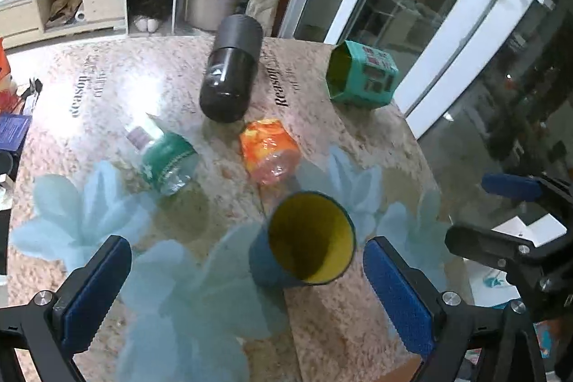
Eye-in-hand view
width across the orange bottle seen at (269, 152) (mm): 61
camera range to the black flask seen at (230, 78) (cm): 33.6
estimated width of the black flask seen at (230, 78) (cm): 6.8
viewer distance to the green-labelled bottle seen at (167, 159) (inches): 10.4
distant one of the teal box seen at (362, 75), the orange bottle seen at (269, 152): teal box
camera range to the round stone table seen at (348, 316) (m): 0.274
